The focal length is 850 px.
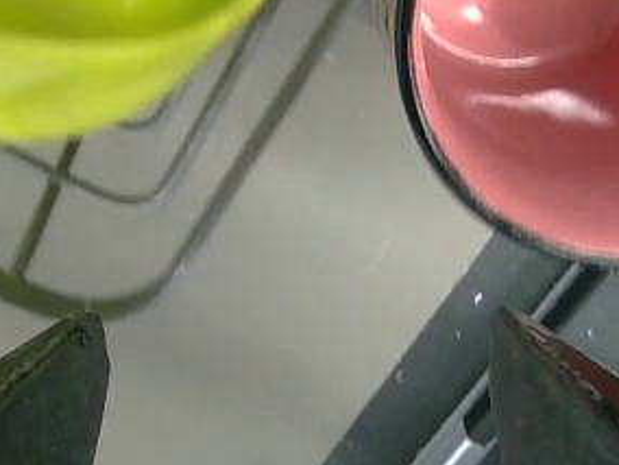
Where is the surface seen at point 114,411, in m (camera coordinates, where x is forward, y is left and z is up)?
(0.312, 0.072, -0.066)

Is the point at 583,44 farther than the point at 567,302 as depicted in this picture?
No

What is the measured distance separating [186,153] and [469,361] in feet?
0.43

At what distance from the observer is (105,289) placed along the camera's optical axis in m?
0.29

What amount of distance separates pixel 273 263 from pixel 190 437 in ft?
0.26

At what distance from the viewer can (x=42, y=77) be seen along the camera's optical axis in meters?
0.13

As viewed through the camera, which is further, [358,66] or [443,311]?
[443,311]

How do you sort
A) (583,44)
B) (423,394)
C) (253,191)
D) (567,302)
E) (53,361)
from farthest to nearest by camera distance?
1. (423,394)
2. (567,302)
3. (253,191)
4. (583,44)
5. (53,361)

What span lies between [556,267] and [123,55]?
206mm

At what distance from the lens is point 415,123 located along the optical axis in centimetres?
14.0

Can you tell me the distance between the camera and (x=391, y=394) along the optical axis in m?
0.32

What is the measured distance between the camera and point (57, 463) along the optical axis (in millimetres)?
121

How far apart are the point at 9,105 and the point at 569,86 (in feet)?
0.48

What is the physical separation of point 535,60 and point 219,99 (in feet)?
0.31

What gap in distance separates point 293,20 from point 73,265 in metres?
0.11

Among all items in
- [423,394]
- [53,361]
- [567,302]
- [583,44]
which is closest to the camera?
[53,361]

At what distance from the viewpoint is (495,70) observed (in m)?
0.24

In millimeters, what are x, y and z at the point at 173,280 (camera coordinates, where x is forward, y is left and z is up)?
(288, 46, -16)

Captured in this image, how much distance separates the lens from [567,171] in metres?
0.17

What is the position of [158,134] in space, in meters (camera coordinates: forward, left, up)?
(0.265, 0.047, 0.031)

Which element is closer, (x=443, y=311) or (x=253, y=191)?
(x=253, y=191)

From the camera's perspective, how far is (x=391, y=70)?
256 millimetres

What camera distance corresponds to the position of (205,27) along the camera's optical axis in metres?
0.14
